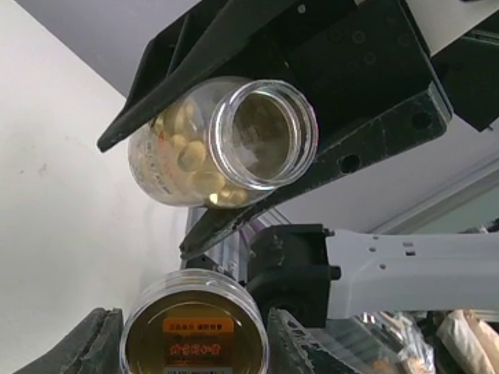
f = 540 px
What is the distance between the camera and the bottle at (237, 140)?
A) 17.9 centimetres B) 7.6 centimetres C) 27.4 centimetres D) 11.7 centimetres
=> A)
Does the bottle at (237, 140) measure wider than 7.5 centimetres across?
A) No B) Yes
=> A)
